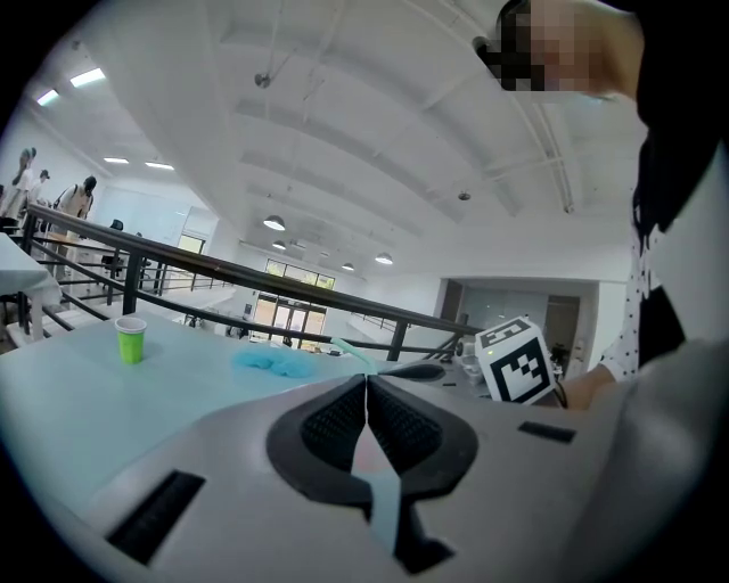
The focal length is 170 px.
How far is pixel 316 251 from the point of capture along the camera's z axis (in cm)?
644.5

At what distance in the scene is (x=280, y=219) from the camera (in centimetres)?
359.0

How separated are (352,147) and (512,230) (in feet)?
13.100

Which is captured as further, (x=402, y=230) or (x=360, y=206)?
(x=402, y=230)

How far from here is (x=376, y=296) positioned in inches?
281.61

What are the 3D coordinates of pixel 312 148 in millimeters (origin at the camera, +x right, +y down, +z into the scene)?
(-1099, -3085, 2951)

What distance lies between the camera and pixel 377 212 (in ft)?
15.744

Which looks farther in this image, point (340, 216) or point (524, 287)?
point (340, 216)

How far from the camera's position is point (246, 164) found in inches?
128.96

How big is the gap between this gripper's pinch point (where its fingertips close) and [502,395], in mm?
115

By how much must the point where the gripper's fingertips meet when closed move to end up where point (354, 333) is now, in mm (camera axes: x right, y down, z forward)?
(-453, 1803, 7778)

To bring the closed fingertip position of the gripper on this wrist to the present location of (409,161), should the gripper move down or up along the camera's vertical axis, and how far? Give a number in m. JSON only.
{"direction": "up", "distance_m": 2.680}

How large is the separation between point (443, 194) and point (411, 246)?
2671 millimetres

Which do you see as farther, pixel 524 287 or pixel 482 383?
pixel 524 287

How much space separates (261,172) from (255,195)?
3.611 feet

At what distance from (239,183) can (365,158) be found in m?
3.768

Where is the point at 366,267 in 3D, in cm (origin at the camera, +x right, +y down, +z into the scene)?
(7.5, -109.5, 710.9)

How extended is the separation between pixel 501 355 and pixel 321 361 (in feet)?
2.022

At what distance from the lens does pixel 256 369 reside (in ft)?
1.346

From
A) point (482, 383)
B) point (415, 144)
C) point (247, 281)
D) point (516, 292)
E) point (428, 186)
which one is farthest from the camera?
point (516, 292)

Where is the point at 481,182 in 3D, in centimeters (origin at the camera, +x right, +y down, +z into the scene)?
(229.6, -217.9, 266.4)

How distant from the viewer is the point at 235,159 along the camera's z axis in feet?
9.776

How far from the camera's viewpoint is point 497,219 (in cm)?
349.1

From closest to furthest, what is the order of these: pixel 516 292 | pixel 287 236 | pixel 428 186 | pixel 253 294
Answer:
pixel 428 186 → pixel 516 292 → pixel 287 236 → pixel 253 294

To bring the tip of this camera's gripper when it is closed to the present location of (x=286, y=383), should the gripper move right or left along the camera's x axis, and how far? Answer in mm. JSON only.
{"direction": "left", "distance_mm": 214}

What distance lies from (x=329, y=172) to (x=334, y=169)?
199mm

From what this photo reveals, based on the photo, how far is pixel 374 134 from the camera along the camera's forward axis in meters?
2.430
